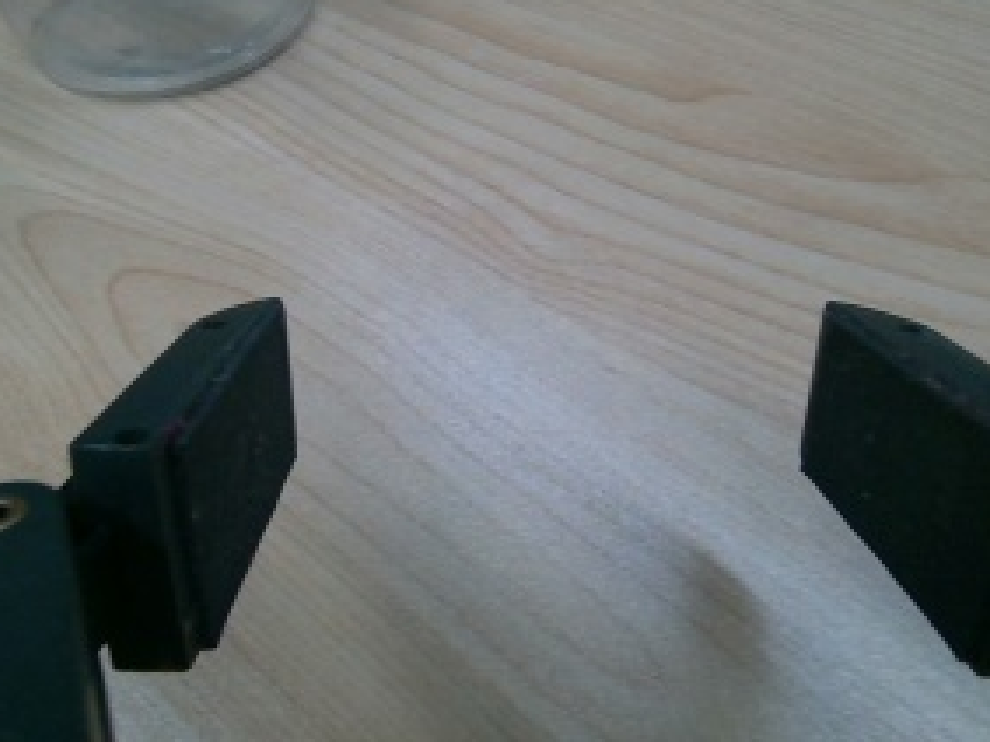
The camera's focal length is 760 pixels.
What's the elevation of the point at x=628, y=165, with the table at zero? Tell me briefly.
Its height is 0.0 centimeters.
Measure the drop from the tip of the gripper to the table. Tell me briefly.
The tips are 2.2 centimeters up.
